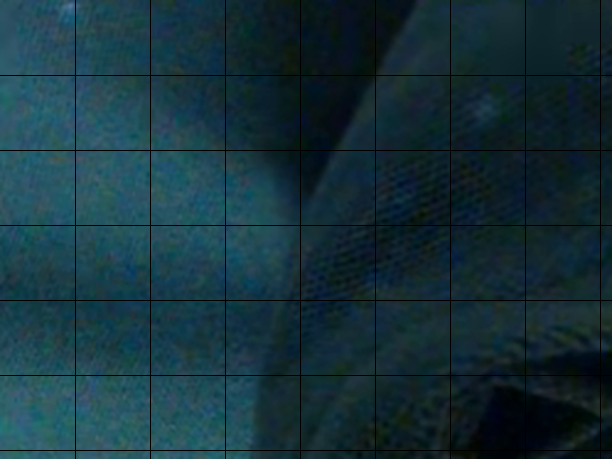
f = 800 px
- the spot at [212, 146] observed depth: 144mm.
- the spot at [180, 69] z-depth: 142mm.
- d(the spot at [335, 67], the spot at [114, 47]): 38mm.
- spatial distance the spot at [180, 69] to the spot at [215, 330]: 48mm.
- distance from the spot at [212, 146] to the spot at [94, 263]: 31mm.
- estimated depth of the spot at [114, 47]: 141mm.
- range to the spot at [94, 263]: 148mm.
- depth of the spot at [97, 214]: 146mm.
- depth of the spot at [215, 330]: 150mm.
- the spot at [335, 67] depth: 142mm.
